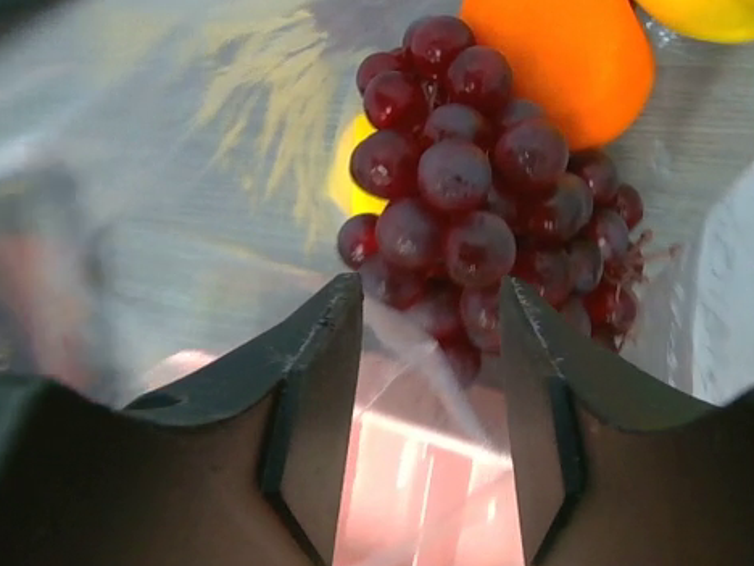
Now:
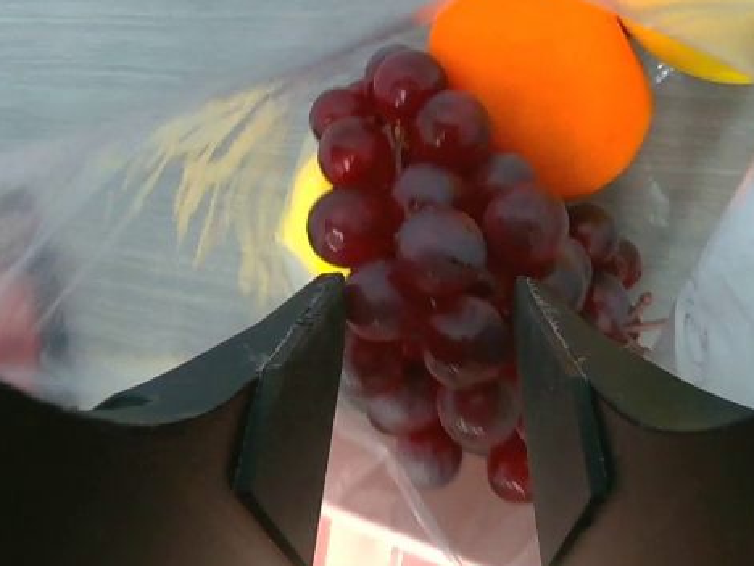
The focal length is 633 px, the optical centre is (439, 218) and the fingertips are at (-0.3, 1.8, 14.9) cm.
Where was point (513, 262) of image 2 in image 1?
[519, 185]
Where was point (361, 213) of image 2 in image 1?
[401, 150]
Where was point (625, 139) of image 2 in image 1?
[632, 89]
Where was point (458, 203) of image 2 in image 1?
[478, 139]
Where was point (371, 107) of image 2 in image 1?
[409, 66]
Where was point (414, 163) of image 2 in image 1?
[445, 104]
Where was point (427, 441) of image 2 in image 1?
[450, 347]
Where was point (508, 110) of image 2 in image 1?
[526, 67]
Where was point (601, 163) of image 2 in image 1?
[609, 115]
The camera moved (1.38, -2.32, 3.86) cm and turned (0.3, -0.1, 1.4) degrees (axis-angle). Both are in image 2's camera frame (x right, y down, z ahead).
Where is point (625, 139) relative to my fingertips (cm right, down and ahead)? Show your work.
Same point in image 1: (632, 89)
Lens distortion: small
With the camera's turn undone = (632, 89) rotated by (-0.3, 0.1, -1.4) degrees = (630, 88)
Parallax in y = 88 - 139 = -51 px
Pixels from centre = 88 - 218 = -130 px
Depth = (focal length × move down - pixels from centre × move ahead) / parallax = (633 × (-2.32) - (-130) × 3.86) / (-51) = (-1468.56 - (-501.8)) / (-51) = -966.76 / (-51) = 19.0 cm
Right of the camera = (x - centre x) × depth / focal length = (625 - 439) × 19.0 / 633 = 5.6 cm
Down from the camera = (y - centre y) × depth / focal length = (139 - 218) × 19.0 / 633 = -2.4 cm
From the fingertips = (right, down, depth) - fingertips = (5.6, -2.4, 19.0) - (-0.3, 1.8, 14.9) = (5.9, -4.2, 4.1) cm
Between the fingers? no
